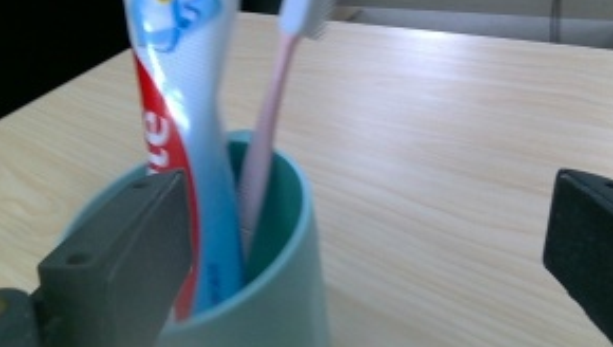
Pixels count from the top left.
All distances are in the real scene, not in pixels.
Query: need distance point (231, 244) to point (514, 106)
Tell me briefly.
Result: Estimated: 26.0 cm.
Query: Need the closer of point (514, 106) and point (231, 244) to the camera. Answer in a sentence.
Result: The closer one is point (231, 244).
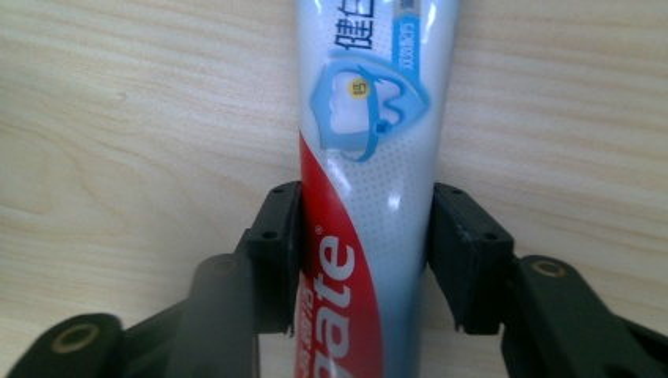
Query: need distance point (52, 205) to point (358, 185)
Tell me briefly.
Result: Estimated: 11.9 cm.
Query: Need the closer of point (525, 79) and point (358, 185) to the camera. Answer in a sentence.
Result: The closer one is point (358, 185).
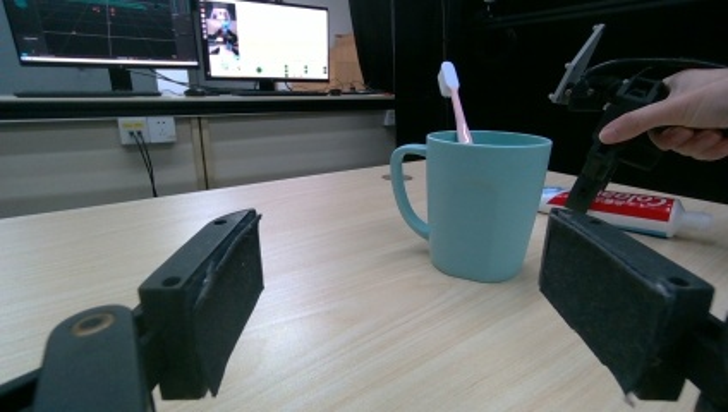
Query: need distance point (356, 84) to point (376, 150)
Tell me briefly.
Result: Estimated: 49.2 cm.
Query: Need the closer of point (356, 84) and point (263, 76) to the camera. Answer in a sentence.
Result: The closer one is point (263, 76).
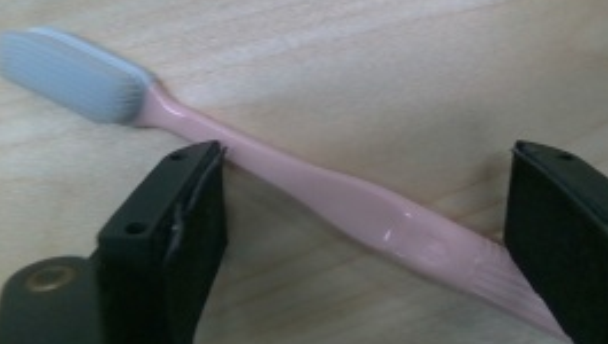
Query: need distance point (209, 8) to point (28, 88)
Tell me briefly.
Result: Estimated: 4.1 cm.
